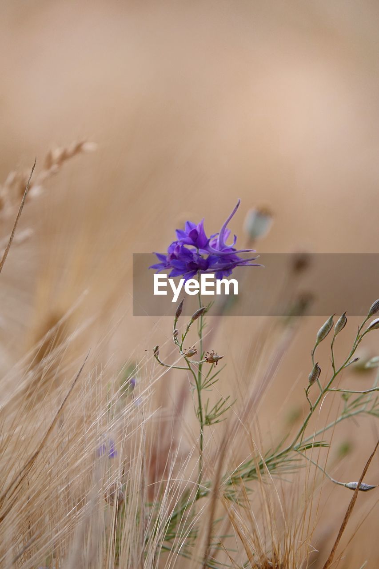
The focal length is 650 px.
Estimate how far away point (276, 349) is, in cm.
29.2
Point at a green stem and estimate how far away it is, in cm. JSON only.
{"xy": [199, 396], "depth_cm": 23.8}
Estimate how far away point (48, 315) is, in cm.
32.8
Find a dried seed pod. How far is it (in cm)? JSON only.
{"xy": [361, 486], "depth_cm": 22.4}
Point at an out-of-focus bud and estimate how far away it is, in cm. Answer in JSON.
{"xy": [257, 223], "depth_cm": 33.1}
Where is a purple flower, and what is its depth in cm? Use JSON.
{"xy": [202, 252], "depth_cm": 24.7}
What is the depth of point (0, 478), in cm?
23.5
